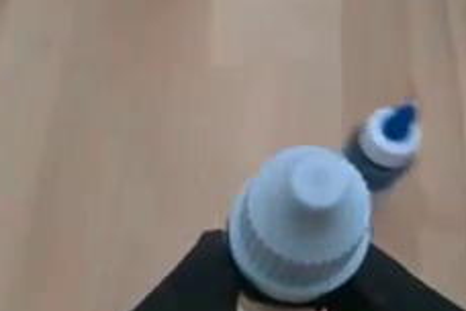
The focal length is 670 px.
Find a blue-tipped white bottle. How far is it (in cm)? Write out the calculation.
Location: (381, 150)
Edge pixels: (366, 122), (408, 164)
Span in the image = √((408 − 366)² + (164 − 122)²) = 59 px
Real span ≈ 2.9 cm
Depth = focal length × real span ÷ span in the image = 670 × 2.9 ÷ 59 = 32.9 cm
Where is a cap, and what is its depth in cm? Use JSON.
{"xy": [299, 217], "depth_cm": 7.4}
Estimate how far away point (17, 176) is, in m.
0.403
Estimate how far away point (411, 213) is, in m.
0.415
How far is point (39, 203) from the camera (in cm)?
39.6
